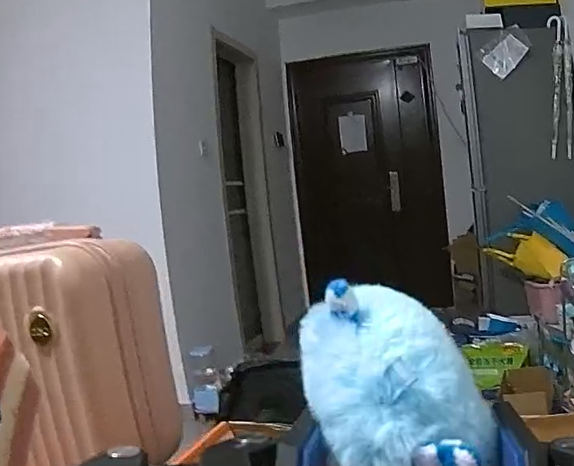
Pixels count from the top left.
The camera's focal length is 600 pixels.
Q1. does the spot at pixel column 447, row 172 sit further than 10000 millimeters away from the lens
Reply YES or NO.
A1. NO

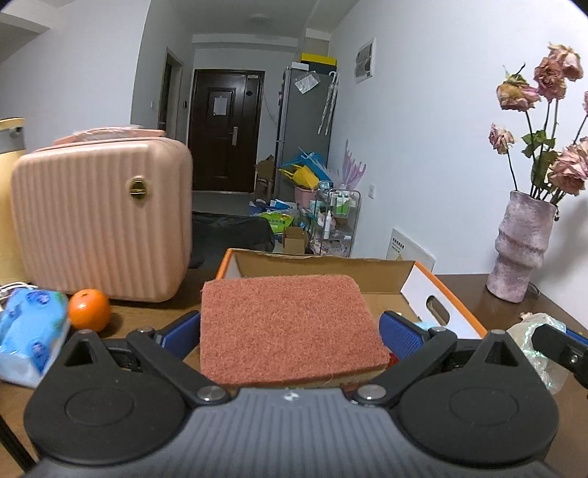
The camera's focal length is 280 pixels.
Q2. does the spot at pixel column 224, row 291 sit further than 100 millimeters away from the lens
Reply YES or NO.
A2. YES

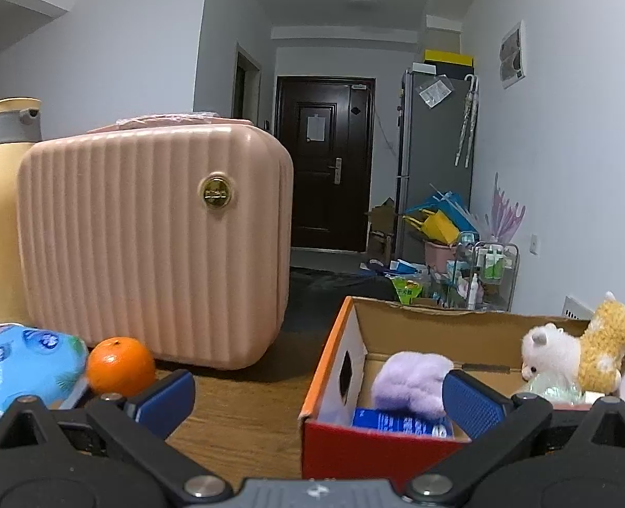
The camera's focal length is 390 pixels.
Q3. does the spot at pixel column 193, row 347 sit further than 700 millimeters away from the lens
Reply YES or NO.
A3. NO

